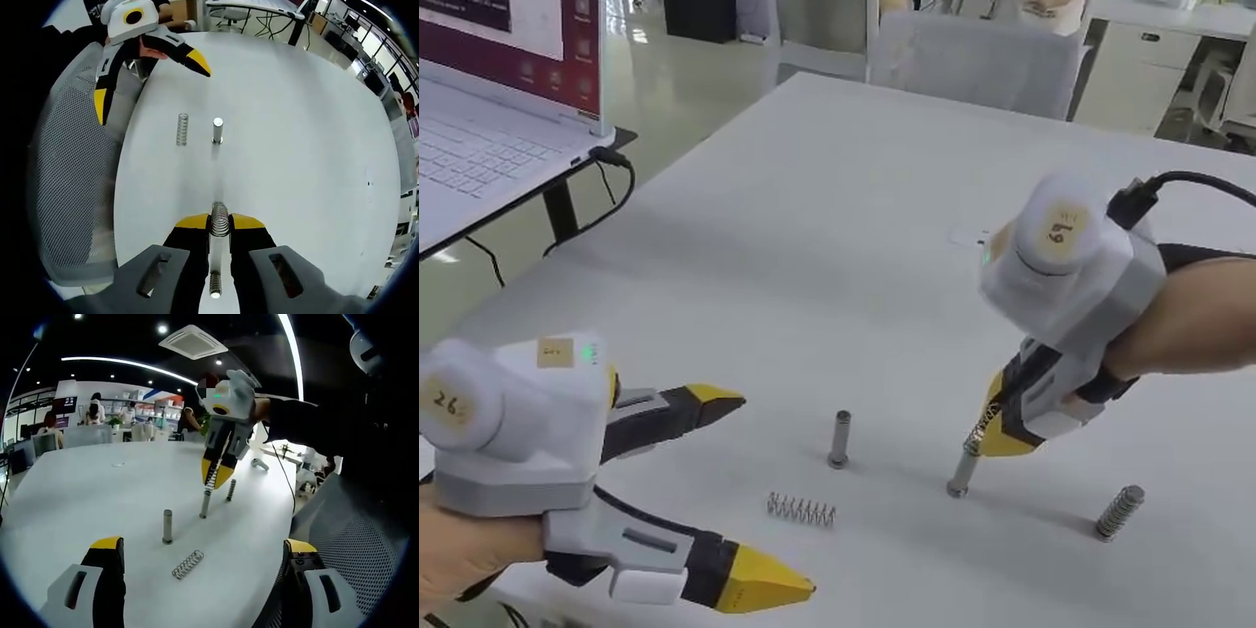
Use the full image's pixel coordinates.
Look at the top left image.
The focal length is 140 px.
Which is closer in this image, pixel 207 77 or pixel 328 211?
pixel 328 211

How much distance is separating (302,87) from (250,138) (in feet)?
0.68

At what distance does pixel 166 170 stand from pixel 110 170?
0.14 metres

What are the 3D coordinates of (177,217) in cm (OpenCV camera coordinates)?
(-5.5, 9.0, 18.0)

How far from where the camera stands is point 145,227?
17.3cm

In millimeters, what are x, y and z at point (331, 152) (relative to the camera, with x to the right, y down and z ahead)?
(241, -4, 211)

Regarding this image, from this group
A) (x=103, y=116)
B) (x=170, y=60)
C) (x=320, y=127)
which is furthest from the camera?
(x=170, y=60)

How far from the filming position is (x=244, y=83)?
25.3cm

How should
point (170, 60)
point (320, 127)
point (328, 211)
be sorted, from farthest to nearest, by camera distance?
1. point (170, 60)
2. point (320, 127)
3. point (328, 211)

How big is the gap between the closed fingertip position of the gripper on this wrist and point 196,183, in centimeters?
7.9

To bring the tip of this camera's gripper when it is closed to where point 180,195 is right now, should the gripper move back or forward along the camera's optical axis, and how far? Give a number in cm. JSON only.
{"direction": "forward", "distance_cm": 6.4}

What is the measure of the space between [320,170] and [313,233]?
116 mm

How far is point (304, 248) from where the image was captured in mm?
160

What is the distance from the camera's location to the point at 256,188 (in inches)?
7.59

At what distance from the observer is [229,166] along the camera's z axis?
0.666 ft

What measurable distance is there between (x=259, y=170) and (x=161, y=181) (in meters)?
0.15

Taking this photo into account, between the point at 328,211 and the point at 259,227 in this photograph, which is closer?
the point at 259,227

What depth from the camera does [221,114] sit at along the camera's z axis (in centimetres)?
22.9

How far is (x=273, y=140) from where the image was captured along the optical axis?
0.22 meters

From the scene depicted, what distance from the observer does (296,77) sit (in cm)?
26.9

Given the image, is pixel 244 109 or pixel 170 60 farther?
pixel 170 60

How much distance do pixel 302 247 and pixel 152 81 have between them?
1.451 feet

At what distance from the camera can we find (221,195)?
0.19m

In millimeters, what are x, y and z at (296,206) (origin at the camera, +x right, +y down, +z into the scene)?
(130, 83, 183)

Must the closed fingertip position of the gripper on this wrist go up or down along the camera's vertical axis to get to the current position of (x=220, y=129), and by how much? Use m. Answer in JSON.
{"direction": "up", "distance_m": 0.094}

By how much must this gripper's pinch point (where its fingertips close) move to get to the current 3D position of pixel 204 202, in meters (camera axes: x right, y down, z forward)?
(-0.019, 0.005, 0.062)
